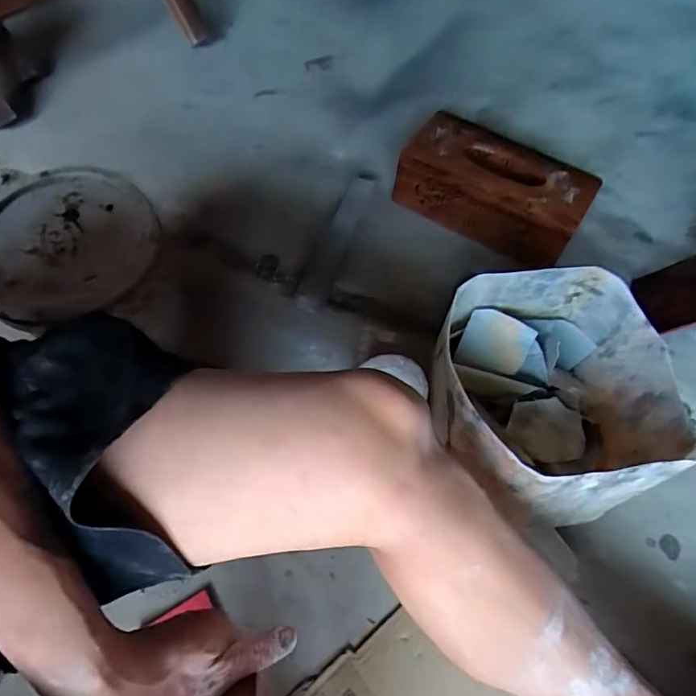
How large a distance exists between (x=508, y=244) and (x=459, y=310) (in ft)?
0.726

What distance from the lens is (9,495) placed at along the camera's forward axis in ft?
0.923

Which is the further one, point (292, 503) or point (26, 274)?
point (26, 274)

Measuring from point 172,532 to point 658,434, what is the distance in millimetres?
431

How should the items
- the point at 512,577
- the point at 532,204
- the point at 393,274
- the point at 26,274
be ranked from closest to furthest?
the point at 512,577
the point at 26,274
the point at 532,204
the point at 393,274

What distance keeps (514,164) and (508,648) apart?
57.4 centimetres

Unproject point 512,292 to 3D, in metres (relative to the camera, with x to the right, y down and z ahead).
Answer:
(0.170, -0.058, 0.523)

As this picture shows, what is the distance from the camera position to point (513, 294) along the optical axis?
1.729 ft

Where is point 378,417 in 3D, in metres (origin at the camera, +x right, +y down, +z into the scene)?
(0.019, 0.043, 0.311)

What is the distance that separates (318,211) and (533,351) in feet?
1.288

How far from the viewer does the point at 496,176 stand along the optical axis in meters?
0.671

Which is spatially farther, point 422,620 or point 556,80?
point 556,80

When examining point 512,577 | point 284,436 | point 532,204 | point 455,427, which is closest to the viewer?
point 284,436

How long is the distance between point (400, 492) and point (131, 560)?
0.172m

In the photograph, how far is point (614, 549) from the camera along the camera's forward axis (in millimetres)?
532

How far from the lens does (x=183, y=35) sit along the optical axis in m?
0.981

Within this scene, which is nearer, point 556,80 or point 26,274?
point 26,274

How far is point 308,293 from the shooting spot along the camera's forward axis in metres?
0.688

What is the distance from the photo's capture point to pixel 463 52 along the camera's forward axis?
2.882ft

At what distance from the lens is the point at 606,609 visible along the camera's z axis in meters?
0.505

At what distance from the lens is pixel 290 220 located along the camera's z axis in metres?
0.774

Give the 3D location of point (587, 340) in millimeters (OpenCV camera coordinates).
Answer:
(265, -8, 557)

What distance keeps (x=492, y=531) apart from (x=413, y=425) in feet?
0.330
